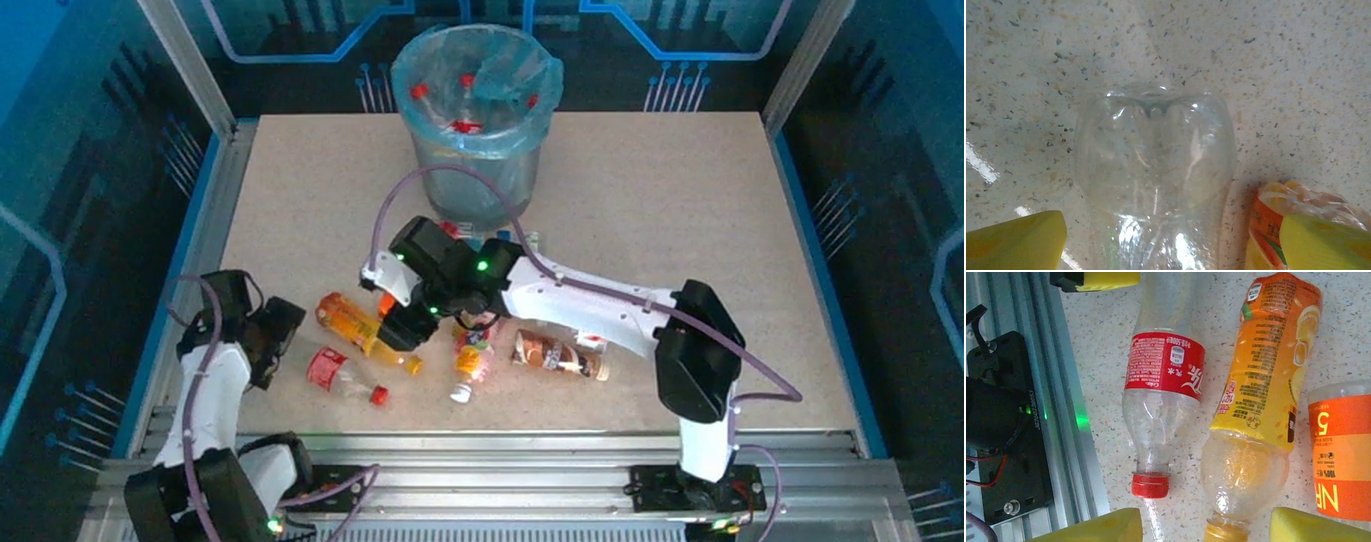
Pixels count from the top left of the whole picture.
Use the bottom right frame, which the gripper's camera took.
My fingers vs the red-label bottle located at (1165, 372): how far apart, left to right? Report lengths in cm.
left by 3 cm

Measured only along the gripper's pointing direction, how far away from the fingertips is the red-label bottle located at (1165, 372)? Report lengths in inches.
~5 in

